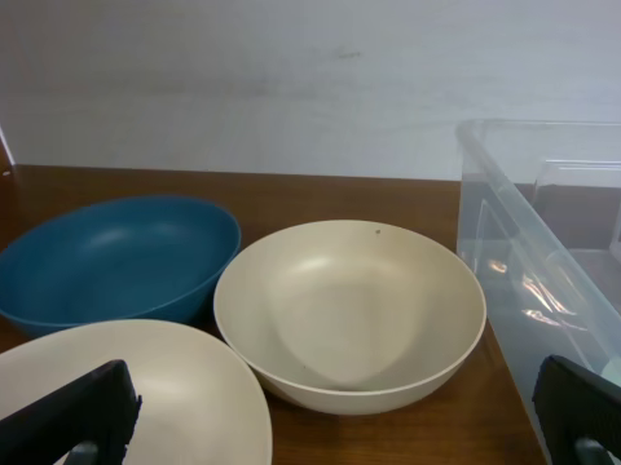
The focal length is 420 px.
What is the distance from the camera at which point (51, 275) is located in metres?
0.403

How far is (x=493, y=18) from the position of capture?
1.643ft

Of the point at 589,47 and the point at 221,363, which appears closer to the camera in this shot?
the point at 221,363

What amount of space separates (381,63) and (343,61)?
0.162 feet

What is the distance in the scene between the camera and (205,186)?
608mm

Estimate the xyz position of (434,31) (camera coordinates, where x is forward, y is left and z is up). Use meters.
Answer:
(0.518, -0.156, 0.253)

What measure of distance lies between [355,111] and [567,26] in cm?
28.3

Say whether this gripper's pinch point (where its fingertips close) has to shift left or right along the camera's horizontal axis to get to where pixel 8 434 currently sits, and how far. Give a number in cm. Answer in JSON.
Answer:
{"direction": "left", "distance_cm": 5.1}

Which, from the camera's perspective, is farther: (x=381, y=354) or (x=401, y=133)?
(x=401, y=133)

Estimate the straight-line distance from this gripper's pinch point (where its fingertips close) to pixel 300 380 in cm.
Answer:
22.0

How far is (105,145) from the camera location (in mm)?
657

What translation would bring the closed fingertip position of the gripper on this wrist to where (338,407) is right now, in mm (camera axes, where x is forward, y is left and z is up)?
(153, -11, -70)

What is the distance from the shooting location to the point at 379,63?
546 mm

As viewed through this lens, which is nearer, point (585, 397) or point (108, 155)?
point (585, 397)

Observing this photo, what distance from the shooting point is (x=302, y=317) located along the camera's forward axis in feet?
1.192

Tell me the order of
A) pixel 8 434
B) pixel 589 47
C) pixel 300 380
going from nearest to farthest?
pixel 8 434
pixel 300 380
pixel 589 47

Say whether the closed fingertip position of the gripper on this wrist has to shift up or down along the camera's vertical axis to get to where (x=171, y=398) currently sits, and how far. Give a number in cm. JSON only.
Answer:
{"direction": "down", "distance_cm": 7.5}

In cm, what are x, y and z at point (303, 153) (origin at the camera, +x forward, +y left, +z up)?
(62.3, 1.0, 11.7)

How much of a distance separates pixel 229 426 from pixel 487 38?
1.710ft

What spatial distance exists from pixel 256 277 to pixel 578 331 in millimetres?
248

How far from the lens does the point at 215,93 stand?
0.596 m

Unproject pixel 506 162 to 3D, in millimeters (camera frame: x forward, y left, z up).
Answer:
(403, -194, 70)

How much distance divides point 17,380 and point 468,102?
55.6 centimetres

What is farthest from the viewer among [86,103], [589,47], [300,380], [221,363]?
[86,103]

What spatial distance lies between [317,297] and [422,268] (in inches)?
3.89

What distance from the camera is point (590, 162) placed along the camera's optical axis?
397 millimetres

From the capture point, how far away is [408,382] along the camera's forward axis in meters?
0.292
